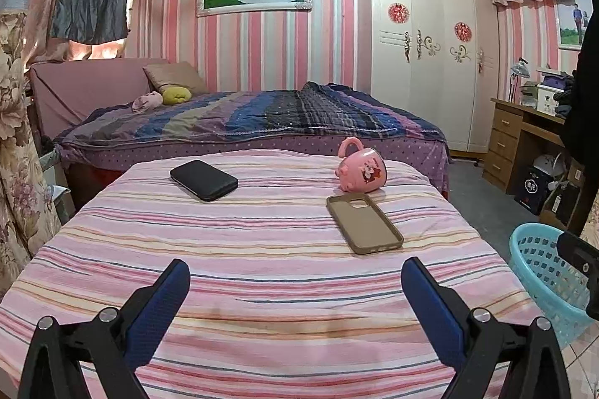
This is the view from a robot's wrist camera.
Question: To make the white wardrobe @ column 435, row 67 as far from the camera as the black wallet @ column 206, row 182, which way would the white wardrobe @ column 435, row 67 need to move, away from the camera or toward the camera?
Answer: toward the camera

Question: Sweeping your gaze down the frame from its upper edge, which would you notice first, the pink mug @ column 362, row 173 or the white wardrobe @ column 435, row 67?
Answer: the white wardrobe

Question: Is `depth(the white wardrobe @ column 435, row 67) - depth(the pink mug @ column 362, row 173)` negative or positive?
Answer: positive

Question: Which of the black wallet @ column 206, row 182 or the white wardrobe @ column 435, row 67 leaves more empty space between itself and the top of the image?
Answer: the black wallet

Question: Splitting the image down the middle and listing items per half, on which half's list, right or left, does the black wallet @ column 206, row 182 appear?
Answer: left

